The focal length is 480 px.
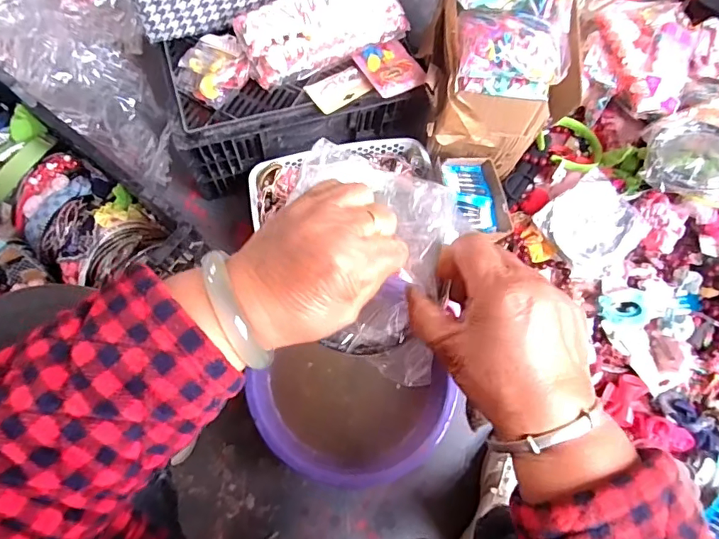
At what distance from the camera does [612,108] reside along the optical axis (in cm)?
95.3

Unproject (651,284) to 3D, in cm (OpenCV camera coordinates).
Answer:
(47.5, 2.3, 80.7)

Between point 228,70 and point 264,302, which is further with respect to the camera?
point 228,70

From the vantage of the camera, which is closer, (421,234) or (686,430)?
(421,234)

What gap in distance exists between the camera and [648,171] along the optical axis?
0.789m

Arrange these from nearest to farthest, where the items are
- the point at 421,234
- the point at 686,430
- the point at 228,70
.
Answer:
1. the point at 421,234
2. the point at 228,70
3. the point at 686,430

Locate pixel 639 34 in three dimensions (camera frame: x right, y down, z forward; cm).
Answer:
(51.3, -43.3, 88.8)

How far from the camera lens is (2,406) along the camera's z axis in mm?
228

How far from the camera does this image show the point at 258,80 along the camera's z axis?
2.205 feet

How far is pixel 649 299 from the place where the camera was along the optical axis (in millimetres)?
800

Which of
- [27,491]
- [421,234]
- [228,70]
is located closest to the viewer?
[27,491]

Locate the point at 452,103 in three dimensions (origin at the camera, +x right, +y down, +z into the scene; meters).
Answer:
(0.125, -0.224, 0.646)

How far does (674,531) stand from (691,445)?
606mm

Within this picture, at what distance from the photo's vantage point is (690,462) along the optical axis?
720 millimetres

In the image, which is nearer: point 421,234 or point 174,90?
point 421,234

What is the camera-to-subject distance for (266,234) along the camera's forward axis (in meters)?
0.273

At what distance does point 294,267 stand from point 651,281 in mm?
751

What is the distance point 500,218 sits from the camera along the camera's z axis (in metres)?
0.765

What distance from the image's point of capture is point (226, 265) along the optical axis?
272mm

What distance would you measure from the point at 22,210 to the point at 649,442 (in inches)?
37.61

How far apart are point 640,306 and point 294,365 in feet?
2.345

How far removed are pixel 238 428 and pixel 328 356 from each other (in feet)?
1.326

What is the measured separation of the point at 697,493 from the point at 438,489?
357 millimetres
